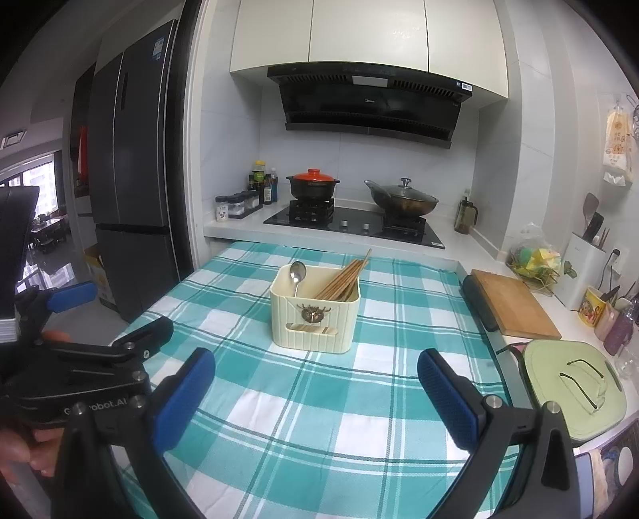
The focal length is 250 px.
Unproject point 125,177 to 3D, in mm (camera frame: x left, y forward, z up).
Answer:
(944, 878, 493)

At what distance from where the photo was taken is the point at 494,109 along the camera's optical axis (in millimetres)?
719

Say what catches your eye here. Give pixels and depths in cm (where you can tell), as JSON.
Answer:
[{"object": "wooden cutting board", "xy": [512, 303], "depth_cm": 49.0}, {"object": "green board", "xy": [571, 391]}, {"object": "metal spoon", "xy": [296, 275], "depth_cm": 51.8}]

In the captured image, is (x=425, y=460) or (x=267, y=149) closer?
(x=425, y=460)

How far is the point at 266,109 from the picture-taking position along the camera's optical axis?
3.845 feet

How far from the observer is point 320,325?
1.416 ft

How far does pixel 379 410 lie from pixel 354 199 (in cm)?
118.4

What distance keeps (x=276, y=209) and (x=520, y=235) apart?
115.1cm

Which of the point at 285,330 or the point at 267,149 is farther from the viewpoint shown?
the point at 267,149

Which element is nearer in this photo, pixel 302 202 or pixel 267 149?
pixel 302 202

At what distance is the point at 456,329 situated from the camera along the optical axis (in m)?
0.53

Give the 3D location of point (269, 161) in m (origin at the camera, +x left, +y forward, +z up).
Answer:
(0.267, 1.320, 0.676)

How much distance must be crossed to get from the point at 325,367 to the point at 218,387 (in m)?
0.20

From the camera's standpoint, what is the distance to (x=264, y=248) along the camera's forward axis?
887 mm

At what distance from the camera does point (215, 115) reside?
82.2 cm

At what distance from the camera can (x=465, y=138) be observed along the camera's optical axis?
1001mm

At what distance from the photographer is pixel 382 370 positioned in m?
0.43

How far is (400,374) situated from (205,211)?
3.064 feet
